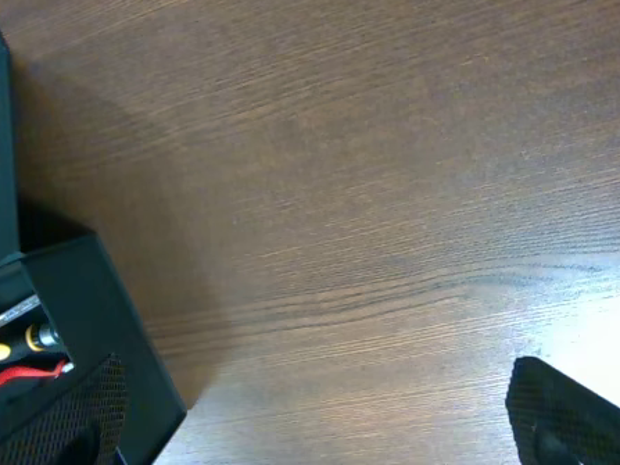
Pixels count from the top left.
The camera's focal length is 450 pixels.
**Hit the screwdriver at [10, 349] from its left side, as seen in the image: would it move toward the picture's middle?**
yes

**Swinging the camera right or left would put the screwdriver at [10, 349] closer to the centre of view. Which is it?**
left

